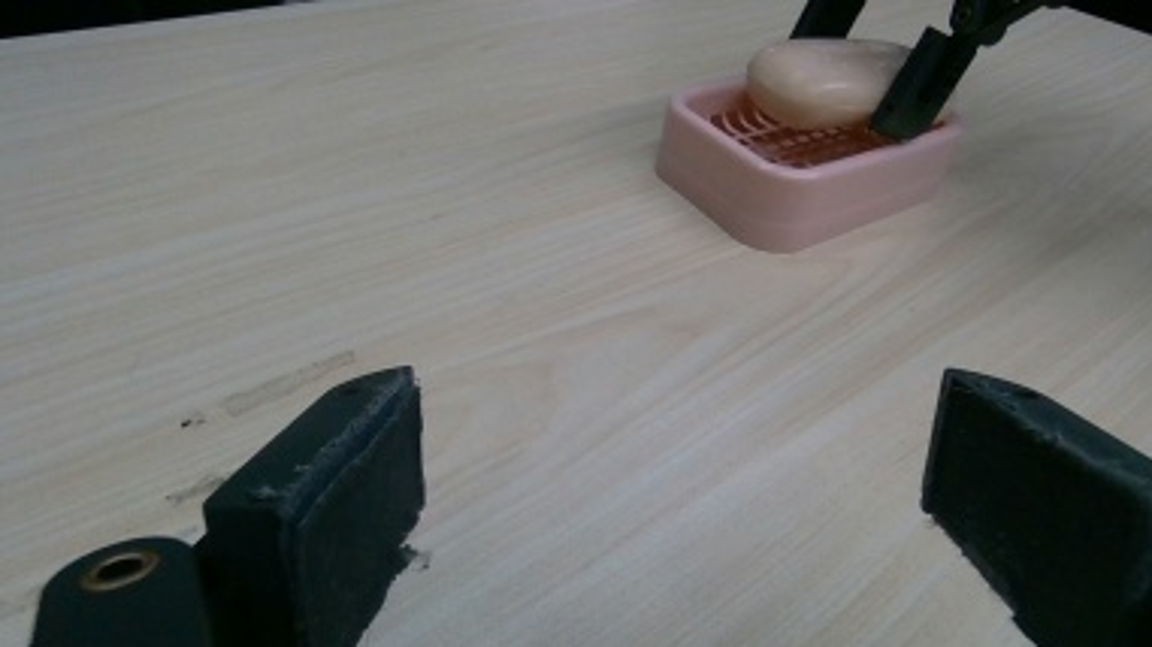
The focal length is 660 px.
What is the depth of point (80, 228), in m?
0.242
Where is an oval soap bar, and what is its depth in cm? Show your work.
Pixel: (817, 80)
Endpoints: (748, 84), (887, 84)
Span in pixels = 887 - 748 = 139 px
True span ~ 5.5 cm
Depth = focal length * true span / span in pixels = 660 * 5.5 / 139 = 26.1 cm
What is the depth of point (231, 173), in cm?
27.4
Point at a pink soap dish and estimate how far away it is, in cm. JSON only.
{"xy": [787, 185], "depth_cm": 25.0}
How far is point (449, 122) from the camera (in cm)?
31.9
